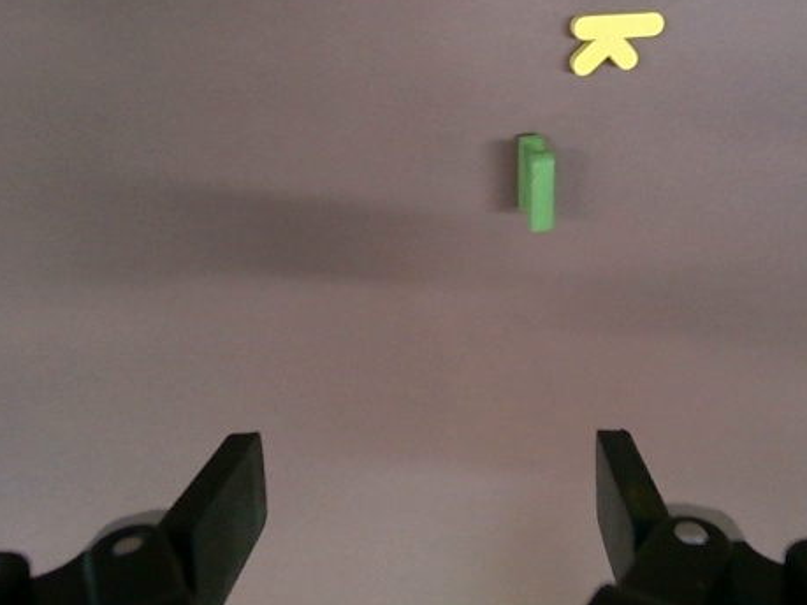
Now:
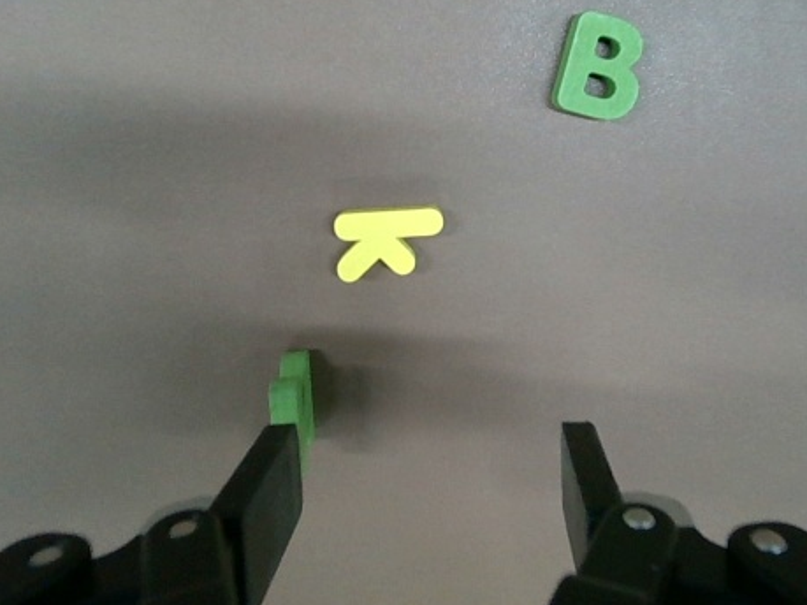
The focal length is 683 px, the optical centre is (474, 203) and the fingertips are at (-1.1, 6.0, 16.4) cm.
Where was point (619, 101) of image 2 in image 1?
out of view
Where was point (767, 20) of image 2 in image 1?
out of view
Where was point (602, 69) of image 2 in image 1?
out of view
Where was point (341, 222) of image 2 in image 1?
[578, 24]
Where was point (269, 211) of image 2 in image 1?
[517, 15]
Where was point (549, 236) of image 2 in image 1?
[747, 39]
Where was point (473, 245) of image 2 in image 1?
[688, 45]
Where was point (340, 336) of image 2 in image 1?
[570, 122]
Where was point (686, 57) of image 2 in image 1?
out of view
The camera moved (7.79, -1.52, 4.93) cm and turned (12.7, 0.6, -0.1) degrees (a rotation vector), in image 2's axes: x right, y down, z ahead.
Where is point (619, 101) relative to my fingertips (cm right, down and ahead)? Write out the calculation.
In image 1: out of view, so can't triangulate
Depth by eye ~ 21.1 cm
Right of the camera = (x - centre x) * depth / focal length = (619 - 474) * 21.1 / 683 = 4.5 cm
Down from the camera = (y - centre y) * depth / focal length = (101 - 203) * 21.1 / 683 = -3.2 cm
Offset = (right, down, depth) - fingertips = (4.5, -3.2, 21.1) - (-1.1, 6.0, 16.4) = (5.6, -9.2, 4.7) cm
Is that point where the fingertips would close? no
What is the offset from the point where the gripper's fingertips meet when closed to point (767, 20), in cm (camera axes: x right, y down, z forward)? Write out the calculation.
In image 1: out of view, so can't triangulate
Depth by eye ~ 21.8 cm
Right of the camera = (x - centre x) * depth / focal length = (767 - 474) * 21.8 / 683 = 9.4 cm
Down from the camera = (y - centre y) * depth / focal length = (20 - 203) * 21.8 / 683 = -5.8 cm
Offset = (right, down, depth) - fingertips = (9.4, -5.8, 21.8) - (-1.1, 6.0, 16.4) = (10.5, -11.8, 5.4) cm
Is that point where the fingertips would close? no
